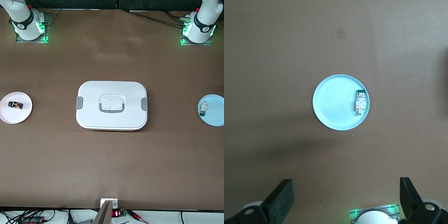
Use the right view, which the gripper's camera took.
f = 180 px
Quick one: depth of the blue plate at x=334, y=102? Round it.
roughly 0.60 m
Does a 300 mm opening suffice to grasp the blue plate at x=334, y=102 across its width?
yes
